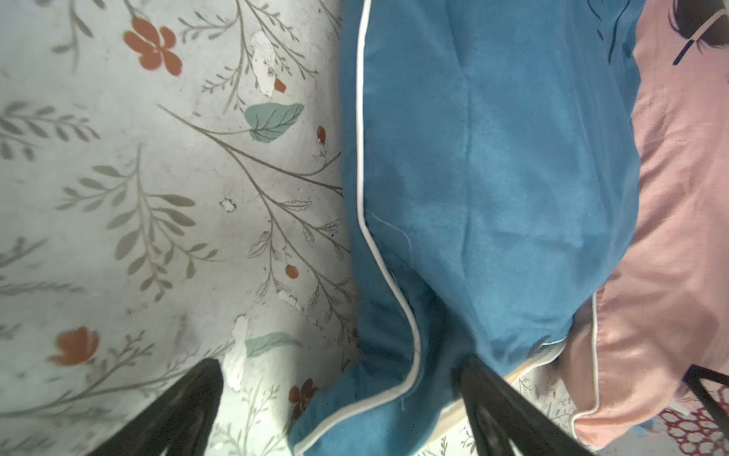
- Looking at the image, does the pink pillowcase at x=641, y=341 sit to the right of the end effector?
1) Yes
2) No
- 1
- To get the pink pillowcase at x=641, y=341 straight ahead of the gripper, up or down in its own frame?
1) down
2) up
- 1
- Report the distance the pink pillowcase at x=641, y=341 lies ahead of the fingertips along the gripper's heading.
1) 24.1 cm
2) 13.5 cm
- 2
